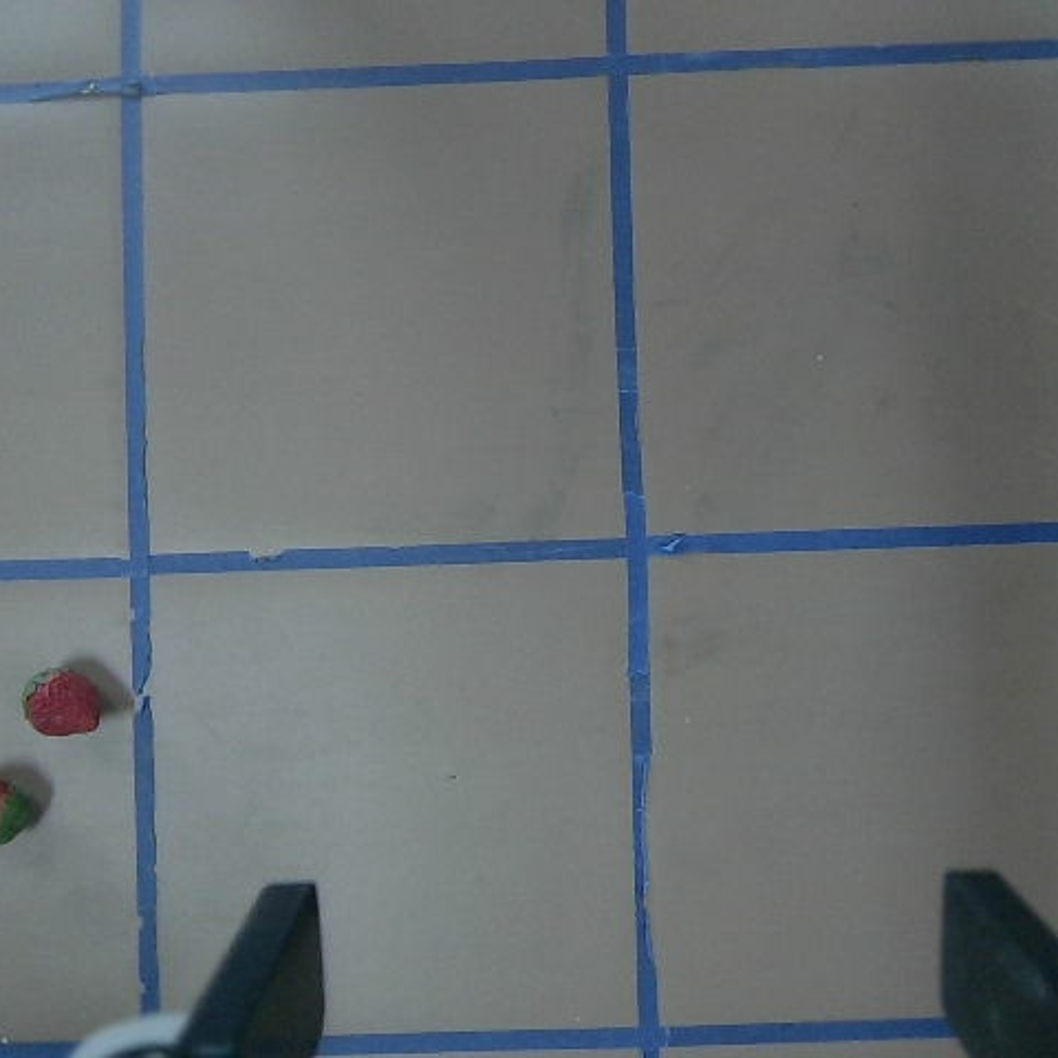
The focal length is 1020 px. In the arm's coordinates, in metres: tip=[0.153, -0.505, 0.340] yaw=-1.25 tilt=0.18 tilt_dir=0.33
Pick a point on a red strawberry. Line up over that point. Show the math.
Red strawberry: at (62, 699)
Going straight down, the gripper lands at: (583, 706)
Offset right in the picture ≈ -0.240 m
Offset up in the picture ≈ 0.011 m
Picture right, in the arm's axes = (cos(yaw), sin(yaw)) = (cos(-1.25), sin(-1.25)) = (0.315, -0.949)
Picture up, in the arm's axes = (-sin(yaw), cos(yaw)) = (0.949, 0.315)
Move = offset right × picture right + offset up × picture up = -0.240 × (0.315, -0.949) + 0.011 × (0.949, 0.315) = (-0.065, 0.231) m
Target = tip + move = (0.153, -0.505) + (-0.065, 0.231) = (0.088, -0.274) m
Distance to move = √((-0.065)² + 0.231²) = 0.240 m
Lined up already (within 0.02 m)? 0.240 ≥ 0.02, so no
